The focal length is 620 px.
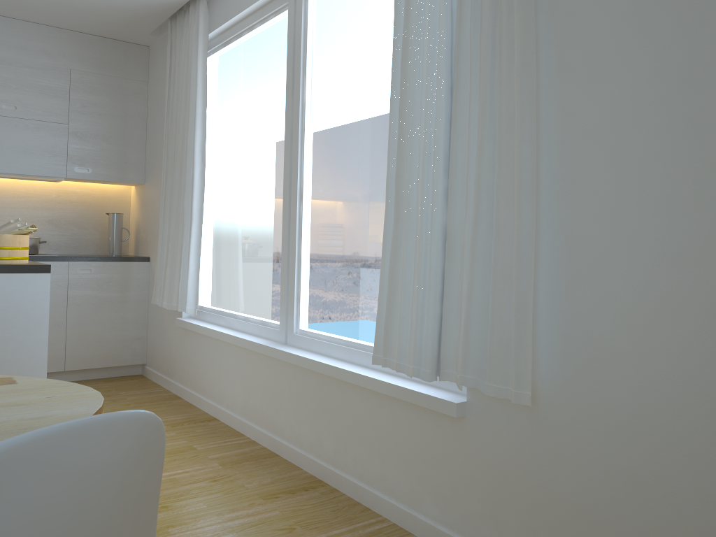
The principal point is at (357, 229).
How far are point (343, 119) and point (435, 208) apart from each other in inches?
39.9

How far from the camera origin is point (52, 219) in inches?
200

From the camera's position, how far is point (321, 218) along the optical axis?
309 cm

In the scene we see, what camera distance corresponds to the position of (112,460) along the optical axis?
0.60m

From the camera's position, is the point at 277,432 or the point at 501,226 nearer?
the point at 501,226

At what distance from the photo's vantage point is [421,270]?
2.14 m

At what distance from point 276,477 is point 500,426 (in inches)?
50.7

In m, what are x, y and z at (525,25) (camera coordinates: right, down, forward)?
(0.51, -0.62, 1.89)

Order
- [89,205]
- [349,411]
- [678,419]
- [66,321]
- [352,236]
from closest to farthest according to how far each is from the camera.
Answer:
[678,419]
[349,411]
[352,236]
[66,321]
[89,205]

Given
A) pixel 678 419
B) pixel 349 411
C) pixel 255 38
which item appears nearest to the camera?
pixel 678 419

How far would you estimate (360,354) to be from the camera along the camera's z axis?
8.96 ft

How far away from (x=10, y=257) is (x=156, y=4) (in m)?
2.18

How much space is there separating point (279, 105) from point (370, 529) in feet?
7.28

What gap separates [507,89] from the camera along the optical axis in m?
1.96

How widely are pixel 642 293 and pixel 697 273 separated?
0.50ft

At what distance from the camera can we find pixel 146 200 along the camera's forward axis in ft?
16.7

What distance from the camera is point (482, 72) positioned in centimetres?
202

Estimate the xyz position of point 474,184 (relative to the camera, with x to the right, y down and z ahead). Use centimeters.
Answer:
(38, -15, 200)

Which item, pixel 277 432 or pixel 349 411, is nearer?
pixel 349 411

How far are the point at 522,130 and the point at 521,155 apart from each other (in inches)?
3.0

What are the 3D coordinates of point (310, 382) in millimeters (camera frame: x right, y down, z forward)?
(-228, 730, 2947)

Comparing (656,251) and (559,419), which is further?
(559,419)

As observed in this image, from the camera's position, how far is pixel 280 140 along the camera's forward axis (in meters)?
3.46
